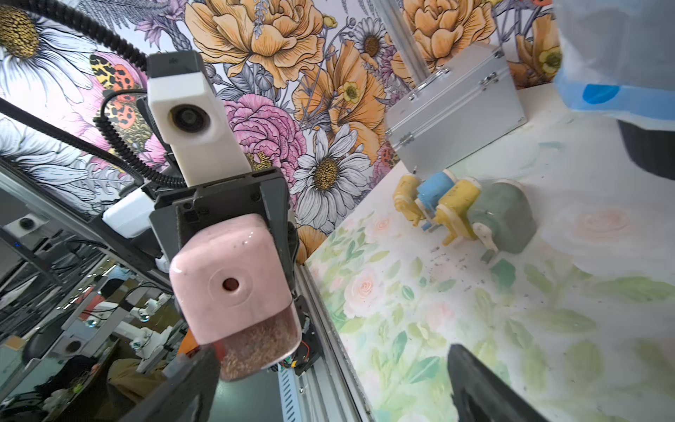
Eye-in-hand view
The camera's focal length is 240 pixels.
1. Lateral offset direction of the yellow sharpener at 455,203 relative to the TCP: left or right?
Right
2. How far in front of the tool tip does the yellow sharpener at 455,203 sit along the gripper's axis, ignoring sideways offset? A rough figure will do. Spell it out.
Twenty-nine centimetres
